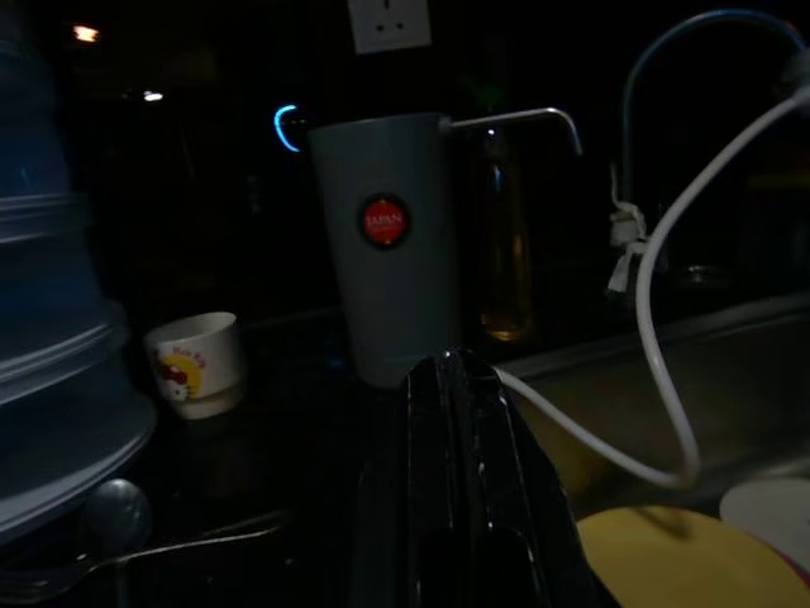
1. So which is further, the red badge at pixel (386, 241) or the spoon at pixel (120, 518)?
the red badge
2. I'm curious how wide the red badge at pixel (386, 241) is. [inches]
approx. 1.5 inches
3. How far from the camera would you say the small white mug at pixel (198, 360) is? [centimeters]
approx. 44.7 centimeters
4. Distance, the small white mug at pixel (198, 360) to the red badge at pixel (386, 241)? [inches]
approx. 7.7 inches
